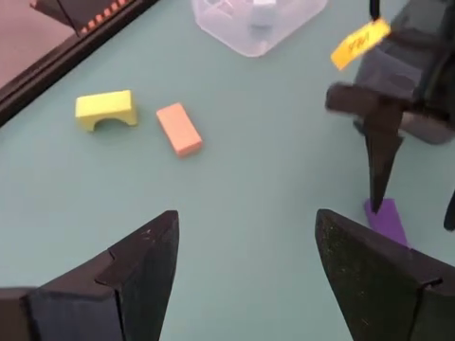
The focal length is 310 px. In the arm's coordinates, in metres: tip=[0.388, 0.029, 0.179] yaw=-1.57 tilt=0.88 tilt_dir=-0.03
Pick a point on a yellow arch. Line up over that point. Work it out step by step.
Yellow arch: at (108, 108)
Spot straight below the gripper: (225, 301)
Error right in the picture: about -0.126 m
Error up in the picture: about 0.191 m
Picture right, in the arm's axes = (cos(yaw), sin(yaw)) = (cos(-1.57), sin(-1.57)) = (0.001, -1.000)
Picture up, in the arm's axes = (-sin(yaw), cos(yaw)) = (1.000, 0.001)
Move = error right * picture right + error up * picture up = -0.126 * (0.001, -1.000) + 0.191 * (1.000, 0.001) = (0.191, 0.126) m
Target = tip + move = (0.388, 0.029) + (0.191, 0.126) = (0.579, 0.155) m
Length of the move = sqrt(0.191^2 + 0.126^2) = 0.229 m
Lined up to begin with (within 0.02 m)? 0.229 >= 0.02, so no
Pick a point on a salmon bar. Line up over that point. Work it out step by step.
Salmon bar: at (179, 128)
Spot straight below the gripper: (225, 301)
Error right in the picture: about -0.049 m
Error up in the picture: about 0.173 m
Picture right, in the arm's axes = (cos(yaw), sin(yaw)) = (cos(-1.57), sin(-1.57)) = (0.001, -1.000)
Picture up, in the arm's axes = (-sin(yaw), cos(yaw)) = (1.000, 0.001)
Move = error right * picture right + error up * picture up = -0.049 * (0.001, -1.000) + 0.173 * (1.000, 0.001) = (0.173, 0.049) m
Target = tip + move = (0.388, 0.029) + (0.173, 0.049) = (0.561, 0.078) m
Length of the move = sqrt(0.173^2 + 0.049^2) = 0.180 m
Lined up to begin with (within 0.02 m)? 0.180 >= 0.02, so no
